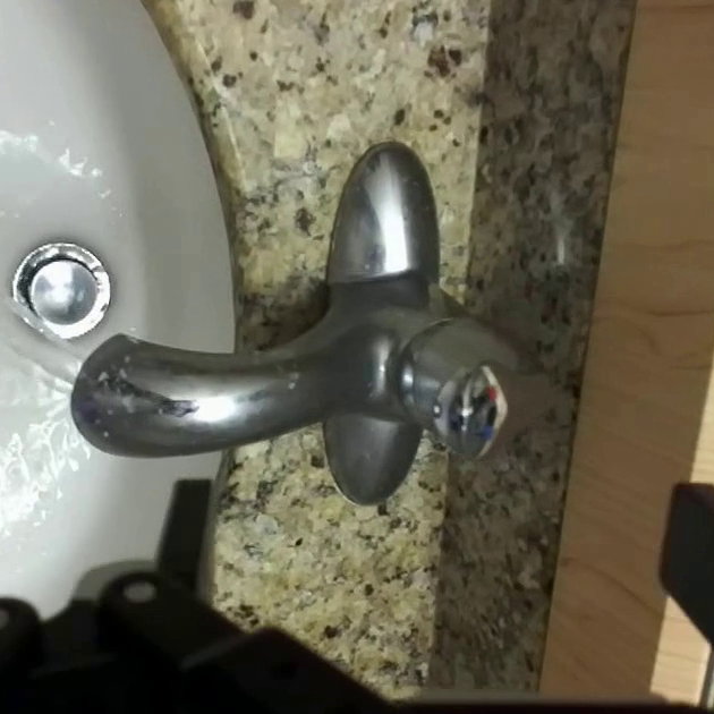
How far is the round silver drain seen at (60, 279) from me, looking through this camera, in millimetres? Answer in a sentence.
The round silver drain seen at (60, 279) has a depth from the camera of 460 mm.

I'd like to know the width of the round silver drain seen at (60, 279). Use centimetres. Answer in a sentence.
The round silver drain seen at (60, 279) has a width of 5 cm.

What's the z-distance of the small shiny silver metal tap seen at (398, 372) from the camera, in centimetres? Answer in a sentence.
The camera sees the small shiny silver metal tap seen at (398, 372) at a depth of 31 cm.

